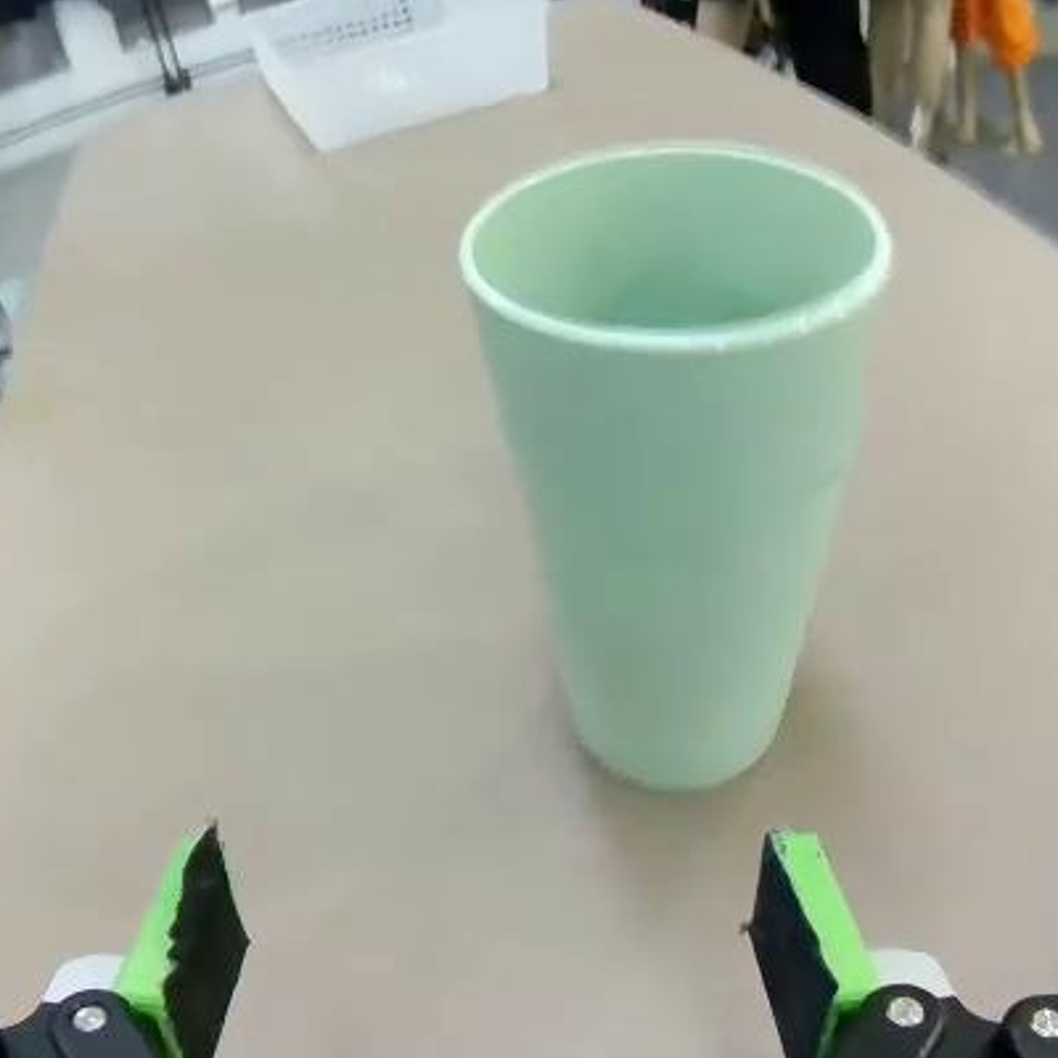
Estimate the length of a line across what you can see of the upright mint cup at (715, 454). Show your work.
Actual size ≈ 7.1 cm
Edge pixels: (530, 500), (861, 419)
Size in pixels = sqrt((861 - 530)^2 + (500 - 419)^2) = 341 px
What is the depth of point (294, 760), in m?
0.298
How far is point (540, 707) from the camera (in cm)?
29.9
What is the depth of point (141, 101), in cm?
339.5
